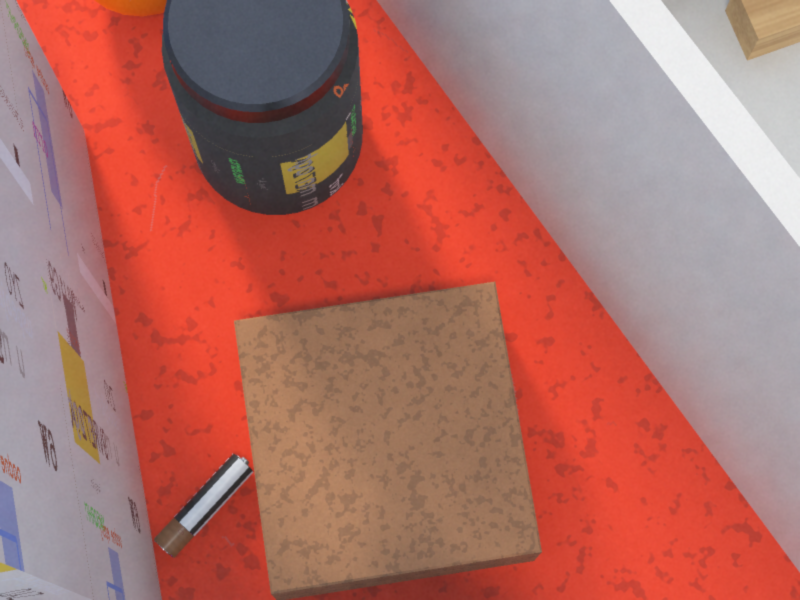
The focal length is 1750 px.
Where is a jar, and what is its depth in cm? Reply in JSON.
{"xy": [267, 97], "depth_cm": 57.5}
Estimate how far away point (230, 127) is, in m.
0.592
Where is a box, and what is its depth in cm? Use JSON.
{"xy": [386, 441], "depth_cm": 63.1}
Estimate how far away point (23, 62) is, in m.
0.560
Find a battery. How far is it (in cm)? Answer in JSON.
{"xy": [203, 505], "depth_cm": 65.2}
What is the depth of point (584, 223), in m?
0.634
